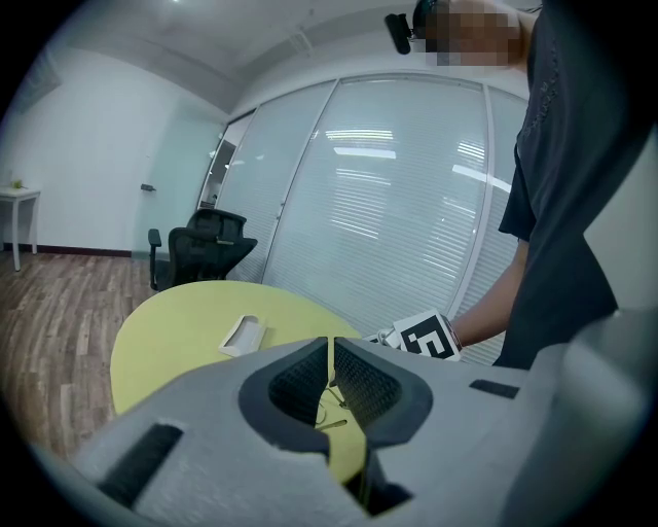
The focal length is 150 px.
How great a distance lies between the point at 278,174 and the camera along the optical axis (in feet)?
3.440

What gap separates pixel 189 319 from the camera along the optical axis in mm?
353

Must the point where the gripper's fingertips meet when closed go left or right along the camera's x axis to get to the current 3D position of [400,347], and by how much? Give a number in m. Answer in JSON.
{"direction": "right", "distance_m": 0.086}

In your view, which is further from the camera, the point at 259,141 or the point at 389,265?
the point at 259,141

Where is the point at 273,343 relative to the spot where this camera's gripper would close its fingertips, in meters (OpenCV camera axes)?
(-0.170, 0.188, 0.307)

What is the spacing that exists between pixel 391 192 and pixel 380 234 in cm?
21.6

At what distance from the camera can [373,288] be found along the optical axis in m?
0.727

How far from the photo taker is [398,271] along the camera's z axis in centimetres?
67.9

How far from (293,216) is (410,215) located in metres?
0.683

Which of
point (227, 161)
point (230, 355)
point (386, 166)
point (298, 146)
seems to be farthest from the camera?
point (227, 161)

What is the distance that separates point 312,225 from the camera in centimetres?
89.3

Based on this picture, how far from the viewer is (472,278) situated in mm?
533

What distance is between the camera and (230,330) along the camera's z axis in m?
0.370

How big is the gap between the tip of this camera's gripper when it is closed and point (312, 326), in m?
0.506

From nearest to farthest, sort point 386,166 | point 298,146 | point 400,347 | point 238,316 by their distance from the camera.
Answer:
point 400,347 < point 238,316 < point 386,166 < point 298,146

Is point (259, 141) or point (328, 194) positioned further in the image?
point (259, 141)

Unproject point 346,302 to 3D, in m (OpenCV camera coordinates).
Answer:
(0.095, 0.207, 0.784)

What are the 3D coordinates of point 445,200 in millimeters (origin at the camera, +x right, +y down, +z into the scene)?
(537, -285, 584)

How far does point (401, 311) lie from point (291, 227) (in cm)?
78.8

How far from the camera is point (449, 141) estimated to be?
0.551 meters

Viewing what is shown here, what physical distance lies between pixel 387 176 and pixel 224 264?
3.573 ft

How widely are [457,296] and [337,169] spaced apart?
904 mm

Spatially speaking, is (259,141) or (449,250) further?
(259,141)

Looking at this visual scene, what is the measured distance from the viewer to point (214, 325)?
0.383 meters

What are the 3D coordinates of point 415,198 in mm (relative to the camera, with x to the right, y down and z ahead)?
(412, -303, 646)

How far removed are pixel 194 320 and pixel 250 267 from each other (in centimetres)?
82.8

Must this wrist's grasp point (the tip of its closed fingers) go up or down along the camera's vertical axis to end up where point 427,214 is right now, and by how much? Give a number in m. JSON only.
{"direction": "up", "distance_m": 0.272}
